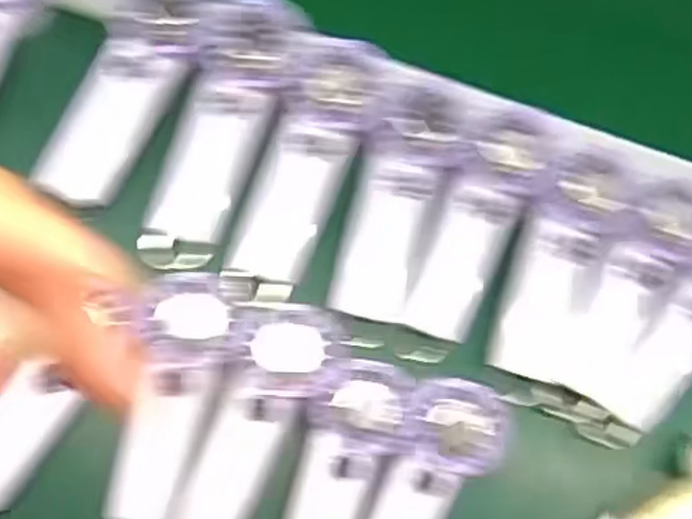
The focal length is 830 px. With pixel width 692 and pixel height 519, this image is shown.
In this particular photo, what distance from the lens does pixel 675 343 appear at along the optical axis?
2.155 ft

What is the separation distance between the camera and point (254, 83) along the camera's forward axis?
0.598 meters

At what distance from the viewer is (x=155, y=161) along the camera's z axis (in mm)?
600

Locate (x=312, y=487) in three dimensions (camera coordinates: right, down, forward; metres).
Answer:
(-0.024, 0.160, 0.576)

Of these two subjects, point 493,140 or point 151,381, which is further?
point 493,140

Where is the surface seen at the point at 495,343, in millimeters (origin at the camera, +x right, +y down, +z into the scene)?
(113, 64, 644)

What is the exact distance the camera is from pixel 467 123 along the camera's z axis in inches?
24.36

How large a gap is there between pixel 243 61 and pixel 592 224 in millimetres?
286

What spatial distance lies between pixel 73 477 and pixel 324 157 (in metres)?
0.289

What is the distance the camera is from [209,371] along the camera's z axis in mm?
560

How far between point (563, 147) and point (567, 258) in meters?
0.084

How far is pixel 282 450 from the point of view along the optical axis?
57.2 centimetres

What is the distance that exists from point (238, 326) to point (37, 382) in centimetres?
14.7

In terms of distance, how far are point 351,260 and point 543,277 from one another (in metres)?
0.147

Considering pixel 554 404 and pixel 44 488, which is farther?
pixel 554 404

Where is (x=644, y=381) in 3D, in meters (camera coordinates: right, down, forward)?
(0.228, 0.094, 0.655)

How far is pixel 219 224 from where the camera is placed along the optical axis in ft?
1.978

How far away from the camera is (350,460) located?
576mm

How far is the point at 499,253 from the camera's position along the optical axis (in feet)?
2.097

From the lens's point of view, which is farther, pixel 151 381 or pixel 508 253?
pixel 508 253

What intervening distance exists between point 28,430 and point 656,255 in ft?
1.567
